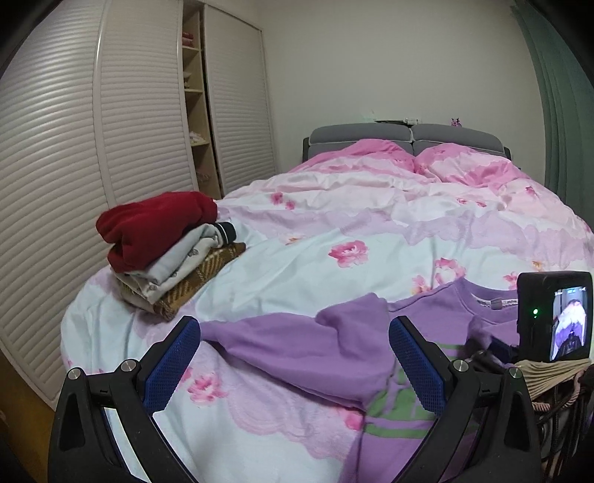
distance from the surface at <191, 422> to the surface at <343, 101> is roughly 237.1 centimeters
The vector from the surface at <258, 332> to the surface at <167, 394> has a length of 20.6 centimeters.
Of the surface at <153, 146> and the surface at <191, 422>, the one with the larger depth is the surface at <153, 146>.
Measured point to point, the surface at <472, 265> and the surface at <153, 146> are 148.8 centimeters apart.
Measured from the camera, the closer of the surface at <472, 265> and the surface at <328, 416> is the surface at <328, 416>.
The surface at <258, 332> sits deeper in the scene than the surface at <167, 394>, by 20.2 centimeters.
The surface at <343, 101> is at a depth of 180.3 centimeters.
